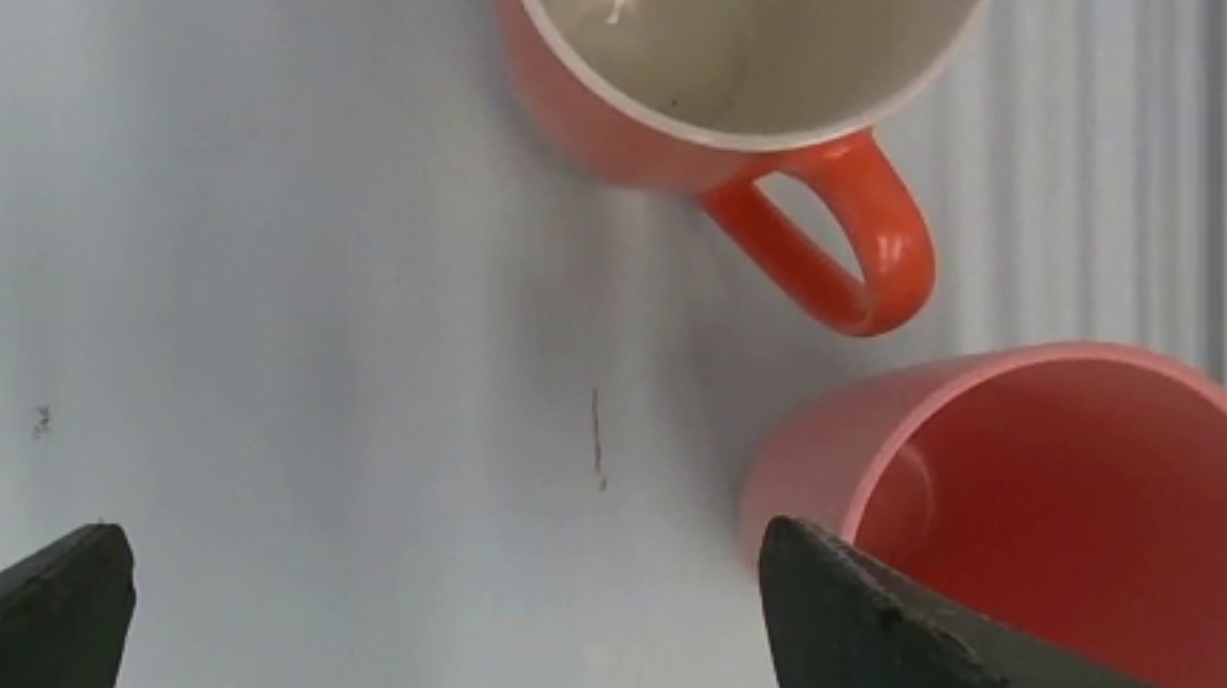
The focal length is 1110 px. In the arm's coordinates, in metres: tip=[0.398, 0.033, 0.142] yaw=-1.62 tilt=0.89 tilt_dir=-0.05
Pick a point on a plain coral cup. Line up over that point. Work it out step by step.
Plain coral cup: at (1083, 494)
Spot straight below the gripper: (448, 493)
Offset right in the picture ≈ 0.126 m
Offset up in the picture ≈ 0.002 m
Picture right, in the arm's axes = (cos(yaw), sin(yaw)) = (cos(-1.62), sin(-1.62)) = (-0.049, -0.999)
Picture up, in the arm's axes = (-sin(yaw), cos(yaw)) = (0.999, -0.049)
Move = offset right * picture right + offset up * picture up = 0.126 * (-0.049, -0.999) + 0.002 * (0.999, -0.049) = (-0.004, -0.126) m
Target = tip + move = (0.398, 0.033) + (-0.004, -0.126) = (0.394, -0.093) m
Distance to move = sqrt((-0.004)^2 + (-0.126)^2) = 0.126 m
Lined up before moving (within 0.02 m)? 0.126 >= 0.02, so no
